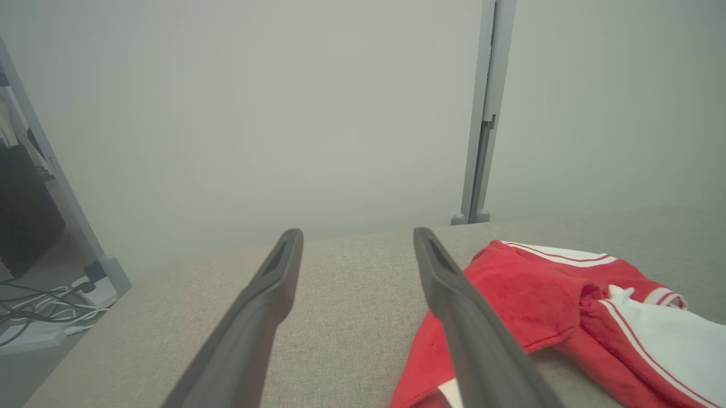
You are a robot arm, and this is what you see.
**Question:** Estimate how far from the lens the point at <510, 249> is. (Unit: mm)
**Answer:** About 276 millimetres from the camera.

**Question:** For this image, determine the depth of the point at <358, 287>. (Unit: mm)
**Answer:** I'd say 341 millimetres.

**Question:** What depth would a depth sensor at the camera report for the point at <494, 216> in mm?
**Answer:** The camera is 809 millimetres from the point at <494, 216>.

**Question:** What's the distance from my viewpoint to the point at <501, 165> in mm?
**Answer:** It's 737 millimetres away.

**Question:** Given the point at <515, 324> and the point at <395, 186>, return the one closer to the camera.
**Answer:** The point at <515, 324> sits closer.

**Question:** From where this photo was taken, how far away is the point at <237, 310> in mm?
**Answer:** Depth: 71 millimetres.

